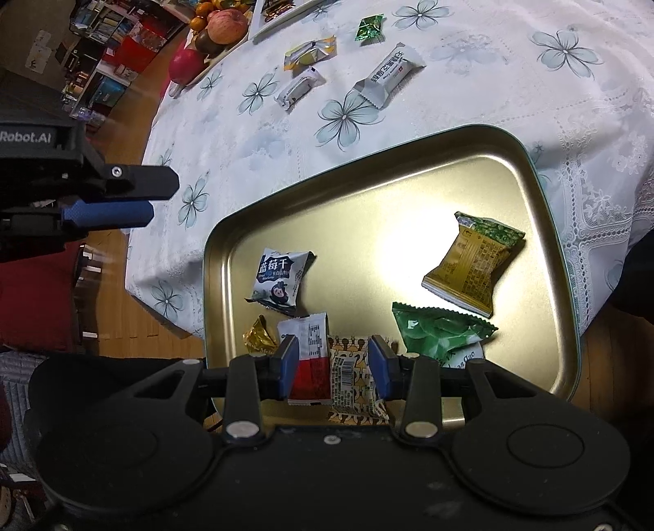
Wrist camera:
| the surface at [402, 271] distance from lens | 229 millimetres |
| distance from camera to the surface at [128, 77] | 2112 millimetres |
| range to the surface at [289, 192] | 264 millimetres |
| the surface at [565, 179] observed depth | 189 millimetres |
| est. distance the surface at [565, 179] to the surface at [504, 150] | 62 millimetres |
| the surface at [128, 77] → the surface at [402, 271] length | 3448 millimetres |
